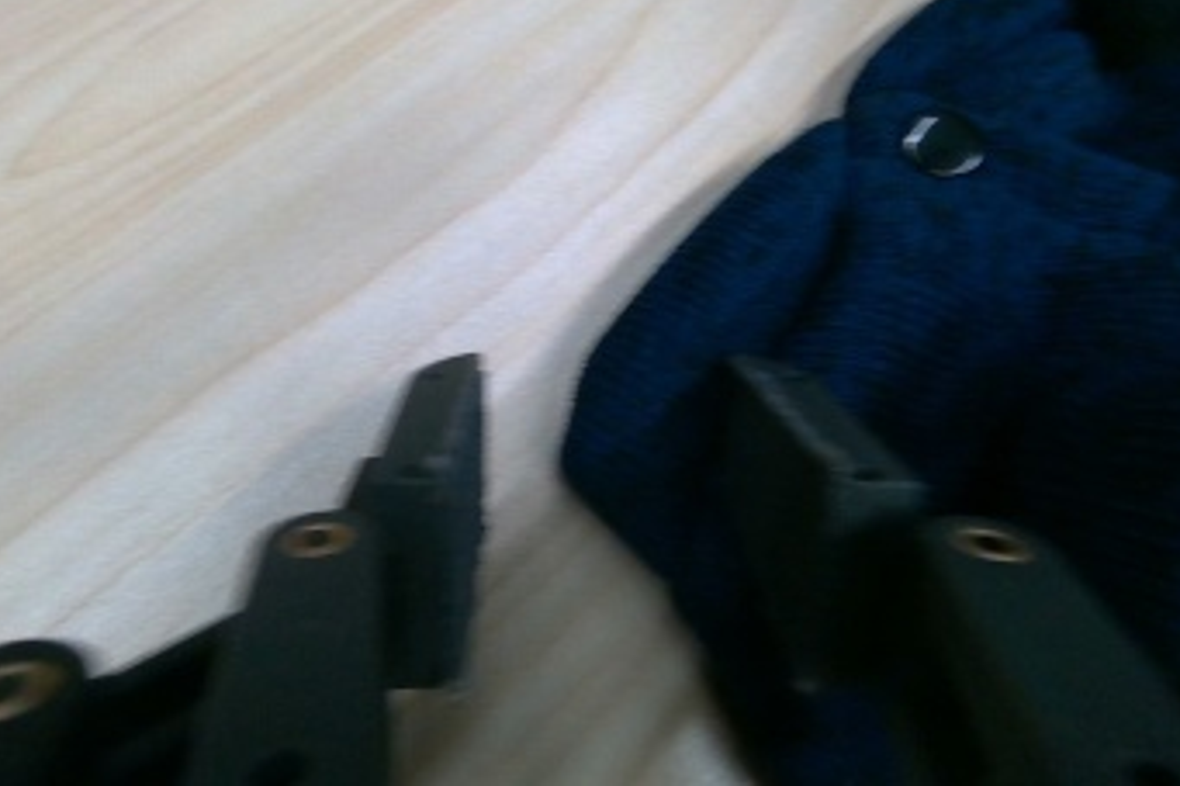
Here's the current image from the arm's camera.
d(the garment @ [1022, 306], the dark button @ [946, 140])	3 cm
